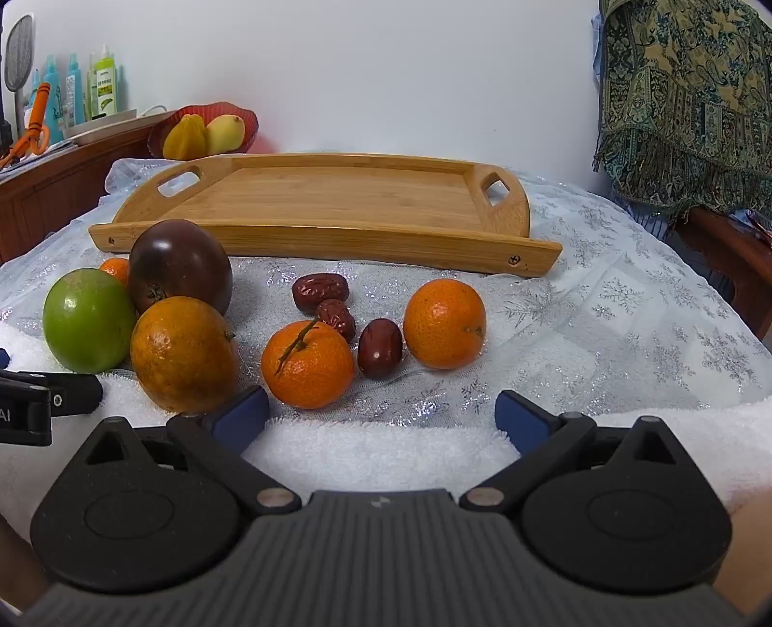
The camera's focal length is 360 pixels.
Which side of the image should the dark purple fruit at (x=175, y=257) move toward to become horizontally centred?
right
If the robot picked up the small orange at (x=443, y=325), would it need to carry it left or right to reach the green fruit at (x=89, y=316)?
left
Where the green fruit at (x=89, y=316) currently is, that's where the date at (x=312, y=288) should go; what's the move in the camera's left/right, up/down and forward/back directions? Measure in mm.
left: 106 mm, down: 15 mm, back: 57 mm
To bring the silvery snowflake cloth at (x=620, y=329) to the dark purple fruit at (x=175, y=257), is the motion to the right or to the left in the image?
left
To get to the green fruit at (x=89, y=316), which way along the depth axis does the silvery snowflake cloth at (x=620, y=329) move, closer to the camera or farther from it?
closer
